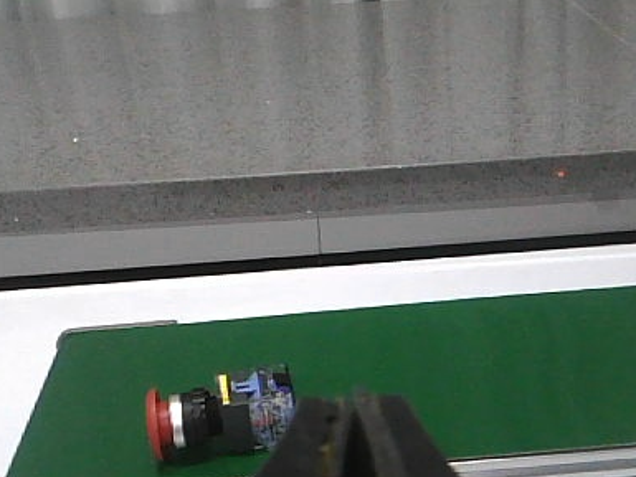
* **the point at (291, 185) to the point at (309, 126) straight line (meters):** 0.110
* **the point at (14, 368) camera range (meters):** 0.636
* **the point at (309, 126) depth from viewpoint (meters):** 0.788
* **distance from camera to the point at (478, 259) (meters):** 0.728
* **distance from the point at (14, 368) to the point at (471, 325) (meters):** 0.356
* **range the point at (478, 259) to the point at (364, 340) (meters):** 0.245
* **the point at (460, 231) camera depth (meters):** 0.730
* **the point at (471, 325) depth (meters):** 0.522
